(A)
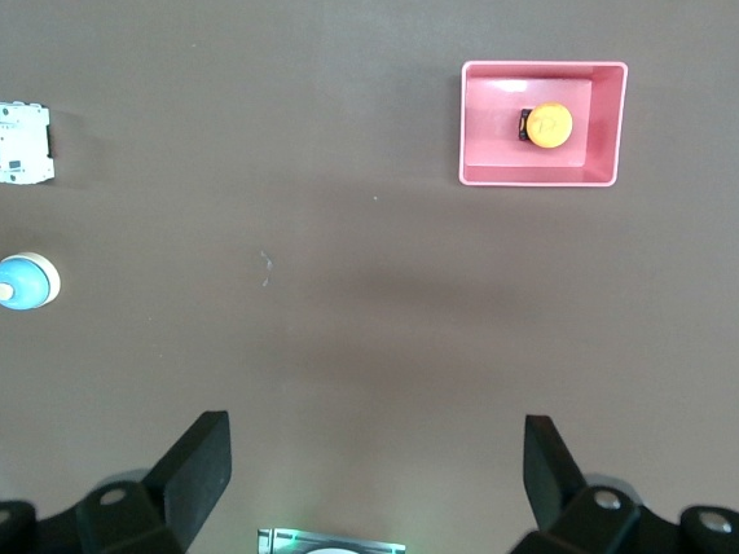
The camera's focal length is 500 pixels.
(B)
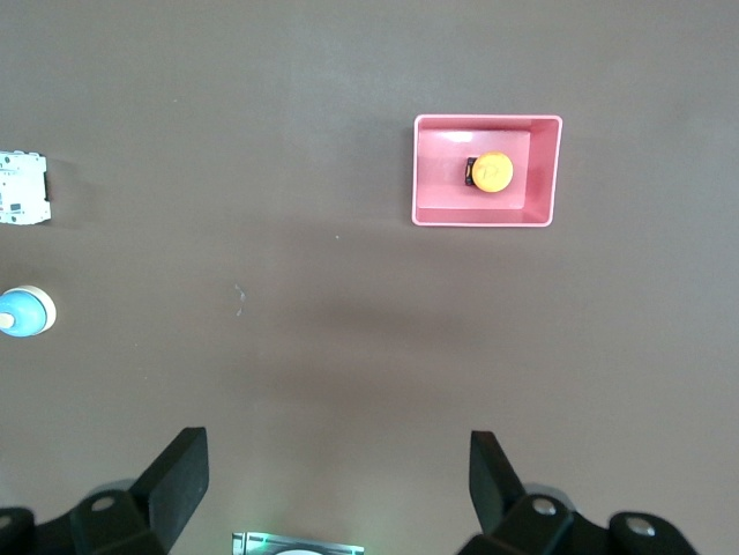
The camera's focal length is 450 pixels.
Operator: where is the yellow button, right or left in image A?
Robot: right
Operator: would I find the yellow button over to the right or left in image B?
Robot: right
